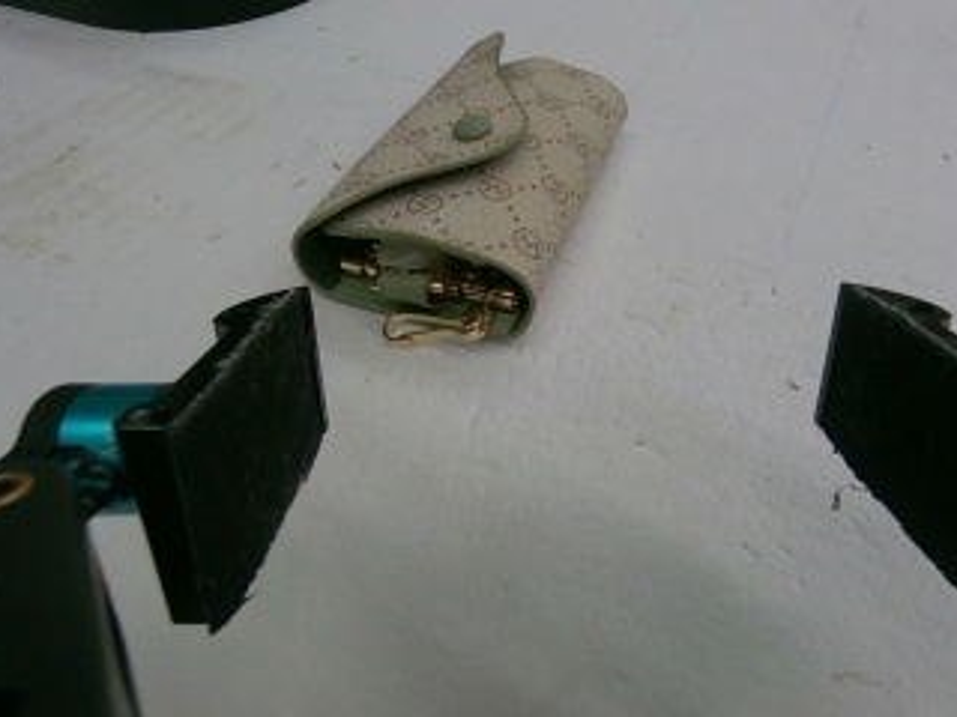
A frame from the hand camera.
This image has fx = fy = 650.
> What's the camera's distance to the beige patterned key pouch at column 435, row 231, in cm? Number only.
15.1
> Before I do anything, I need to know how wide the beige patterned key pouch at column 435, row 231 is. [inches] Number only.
2.1
